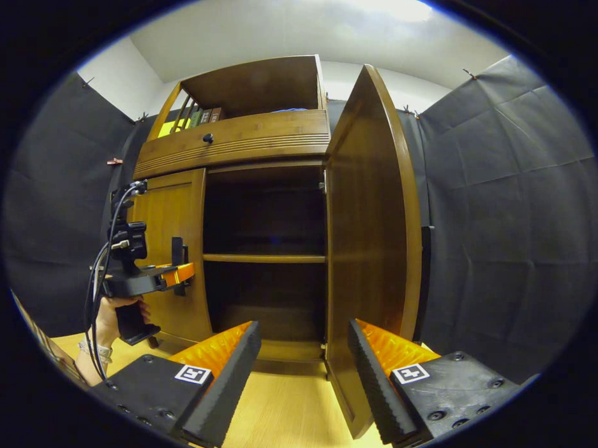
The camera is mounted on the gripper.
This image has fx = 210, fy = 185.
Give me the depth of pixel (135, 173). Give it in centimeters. About 45 centimeters
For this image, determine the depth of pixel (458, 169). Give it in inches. About 30 inches
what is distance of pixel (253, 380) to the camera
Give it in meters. About 0.38 meters
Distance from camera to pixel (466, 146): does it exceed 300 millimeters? Yes
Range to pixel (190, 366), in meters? About 0.06 meters
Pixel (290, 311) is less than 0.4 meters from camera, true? No
